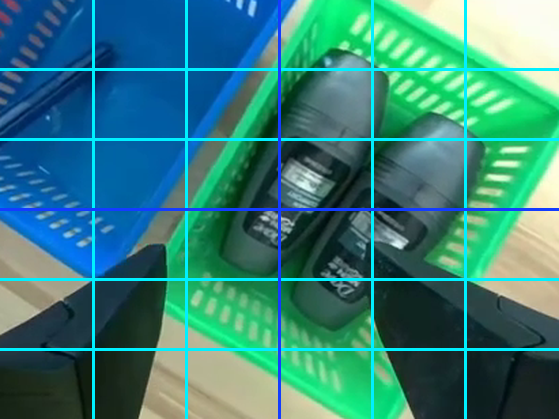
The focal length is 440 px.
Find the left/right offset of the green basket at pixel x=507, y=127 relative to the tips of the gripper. Right by 10.9 centimeters
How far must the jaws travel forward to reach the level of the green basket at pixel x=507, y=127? About 9.6 centimeters
